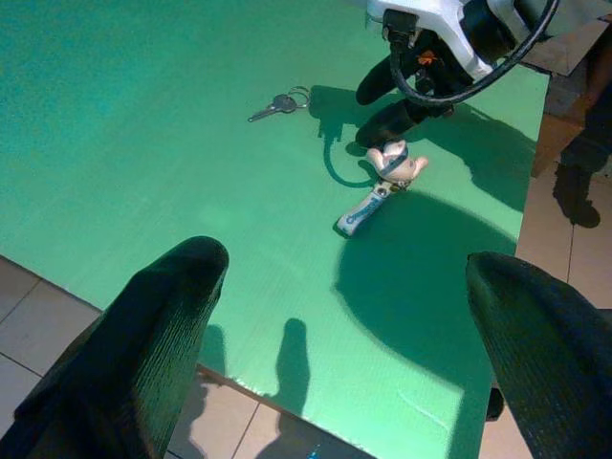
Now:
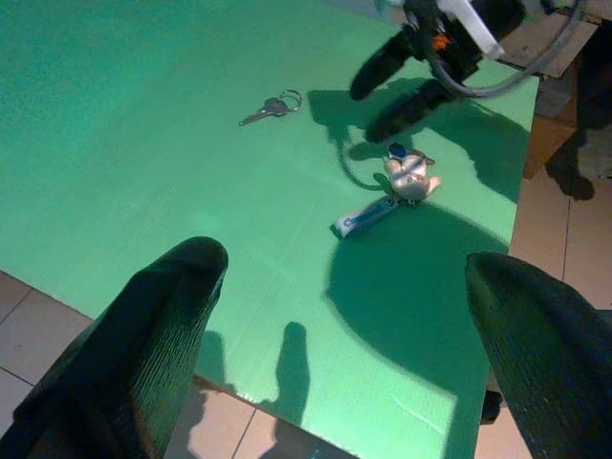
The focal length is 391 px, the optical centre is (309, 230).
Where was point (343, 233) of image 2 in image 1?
[348, 231]
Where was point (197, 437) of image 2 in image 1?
[199, 429]
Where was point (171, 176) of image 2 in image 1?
[181, 171]
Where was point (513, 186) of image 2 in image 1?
[521, 185]
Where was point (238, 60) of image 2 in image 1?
[247, 56]
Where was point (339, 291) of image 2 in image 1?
[347, 285]
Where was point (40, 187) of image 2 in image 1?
[52, 181]
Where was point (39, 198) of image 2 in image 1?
[51, 192]
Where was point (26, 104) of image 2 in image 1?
[38, 99]
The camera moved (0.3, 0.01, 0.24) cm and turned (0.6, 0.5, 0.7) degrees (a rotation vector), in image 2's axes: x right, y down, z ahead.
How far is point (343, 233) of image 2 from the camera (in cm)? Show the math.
In image 1: (348, 231)
Lens distortion: small
Without the rotation = (348, 231) rotated by (-0.6, -0.5, -0.7) degrees = (345, 235)
Parallax in x = 345 − 343 = 2 px, too small to triangulate
Estimated depth ≈ 30.0 cm
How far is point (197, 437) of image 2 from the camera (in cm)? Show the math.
In image 1: (199, 429)
Lens distortion: small
Without the rotation = (199, 429) rotated by (-0.6, -0.5, -0.7) degrees = (197, 436)
Parallax in y = 436 − 437 = -1 px, too small to triangulate
Estimated depth ≈ 72.8 cm
